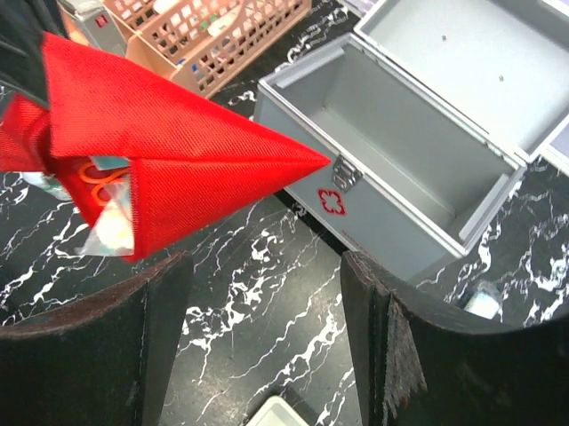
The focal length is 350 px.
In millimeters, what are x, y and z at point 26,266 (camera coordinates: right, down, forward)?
(-342, 67, 457)

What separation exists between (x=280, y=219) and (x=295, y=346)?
16.2 cm

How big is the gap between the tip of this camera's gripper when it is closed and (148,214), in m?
0.07

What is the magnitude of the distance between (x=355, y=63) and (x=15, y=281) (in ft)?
1.70

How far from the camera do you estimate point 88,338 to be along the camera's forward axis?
0.07m

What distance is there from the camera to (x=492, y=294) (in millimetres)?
418

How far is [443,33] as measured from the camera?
0.44 metres

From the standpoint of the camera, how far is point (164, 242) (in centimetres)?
19.2

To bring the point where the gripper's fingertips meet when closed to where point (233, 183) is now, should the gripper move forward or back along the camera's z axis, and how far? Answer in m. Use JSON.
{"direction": "forward", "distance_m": 0.030}

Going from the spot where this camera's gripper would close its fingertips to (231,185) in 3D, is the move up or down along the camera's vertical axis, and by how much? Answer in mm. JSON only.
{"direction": "up", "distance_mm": 33}

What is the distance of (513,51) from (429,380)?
1.620 ft

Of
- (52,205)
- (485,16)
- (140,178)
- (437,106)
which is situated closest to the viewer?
(140,178)

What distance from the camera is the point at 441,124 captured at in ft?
1.33

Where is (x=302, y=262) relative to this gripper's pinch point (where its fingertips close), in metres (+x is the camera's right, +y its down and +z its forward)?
(0.031, 0.043, 0.305)

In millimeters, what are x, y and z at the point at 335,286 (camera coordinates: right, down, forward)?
(64, 89, 445)

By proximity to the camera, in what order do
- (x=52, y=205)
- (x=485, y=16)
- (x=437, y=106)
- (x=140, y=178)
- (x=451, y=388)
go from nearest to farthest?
(x=451, y=388), (x=140, y=178), (x=437, y=106), (x=485, y=16), (x=52, y=205)

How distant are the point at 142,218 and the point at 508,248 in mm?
464

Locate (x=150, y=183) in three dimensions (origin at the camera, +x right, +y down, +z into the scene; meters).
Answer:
(-0.063, -0.016, 0.164)

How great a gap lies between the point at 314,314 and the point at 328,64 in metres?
0.30

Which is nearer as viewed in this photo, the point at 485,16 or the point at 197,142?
the point at 197,142

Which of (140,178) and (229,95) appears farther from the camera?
(229,95)

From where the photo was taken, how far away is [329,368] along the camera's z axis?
1.370 feet

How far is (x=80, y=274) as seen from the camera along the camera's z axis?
45.3 cm

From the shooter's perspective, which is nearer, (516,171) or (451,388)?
(451,388)

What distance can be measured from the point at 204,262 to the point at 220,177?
0.30 metres

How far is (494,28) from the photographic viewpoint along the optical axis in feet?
1.40

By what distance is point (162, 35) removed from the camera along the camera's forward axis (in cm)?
48.2
